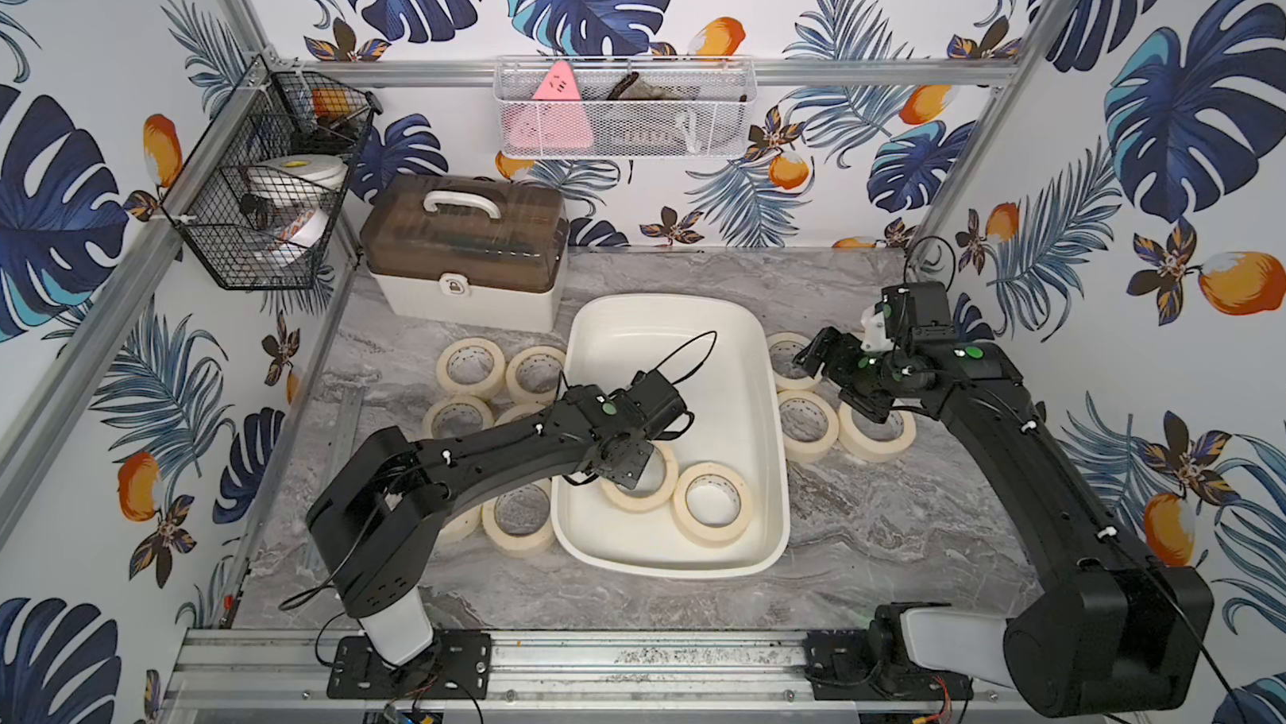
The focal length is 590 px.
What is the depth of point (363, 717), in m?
0.73
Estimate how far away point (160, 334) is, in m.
0.74
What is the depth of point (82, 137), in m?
0.63
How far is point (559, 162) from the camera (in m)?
1.11
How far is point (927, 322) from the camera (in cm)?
63.0
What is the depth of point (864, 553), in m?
0.85
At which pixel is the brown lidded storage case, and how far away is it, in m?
(447, 250), 0.996 m
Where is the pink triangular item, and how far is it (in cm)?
(557, 120), 88.6 cm
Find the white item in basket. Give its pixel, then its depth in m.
(304, 189), 0.819 m
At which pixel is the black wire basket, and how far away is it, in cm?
(256, 211), 95.1 cm
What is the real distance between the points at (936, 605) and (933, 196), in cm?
79.0
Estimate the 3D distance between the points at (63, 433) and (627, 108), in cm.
80.5
